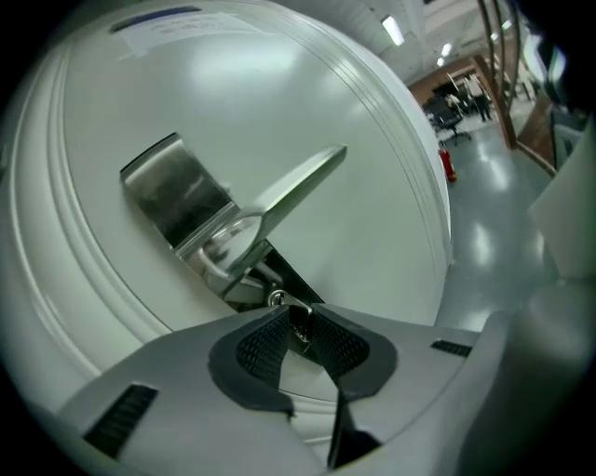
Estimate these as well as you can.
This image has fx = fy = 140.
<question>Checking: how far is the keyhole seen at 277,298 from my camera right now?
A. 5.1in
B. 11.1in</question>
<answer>A.</answer>
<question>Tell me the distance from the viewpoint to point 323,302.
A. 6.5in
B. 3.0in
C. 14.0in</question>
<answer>A.</answer>
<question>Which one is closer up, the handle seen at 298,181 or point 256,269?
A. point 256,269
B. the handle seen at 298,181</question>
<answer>B.</answer>
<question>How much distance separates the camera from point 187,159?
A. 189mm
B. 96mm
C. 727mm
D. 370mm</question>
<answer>B.</answer>
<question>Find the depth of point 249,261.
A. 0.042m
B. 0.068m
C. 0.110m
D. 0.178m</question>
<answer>C.</answer>
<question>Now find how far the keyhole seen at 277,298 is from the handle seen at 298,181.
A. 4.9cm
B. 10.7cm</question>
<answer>B.</answer>
